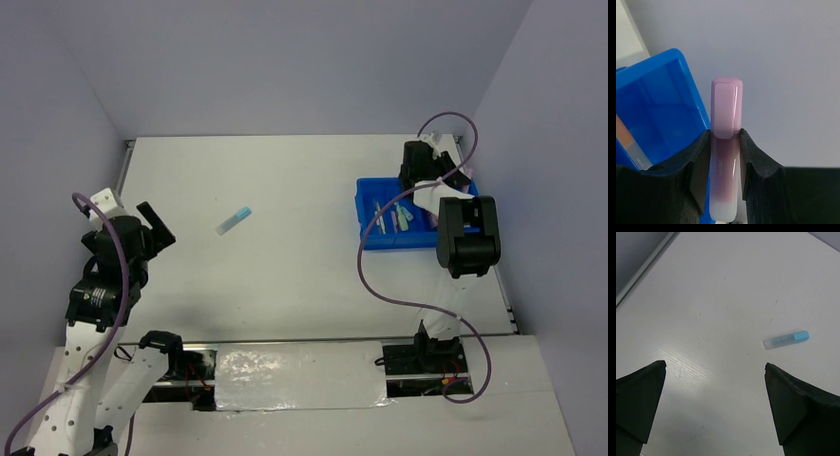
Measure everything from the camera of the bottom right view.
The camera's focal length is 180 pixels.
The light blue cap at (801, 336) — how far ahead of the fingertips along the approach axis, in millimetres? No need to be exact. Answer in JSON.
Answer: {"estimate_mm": 212}
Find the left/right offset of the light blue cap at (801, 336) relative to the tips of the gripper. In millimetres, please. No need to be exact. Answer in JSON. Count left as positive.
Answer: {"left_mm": -194}
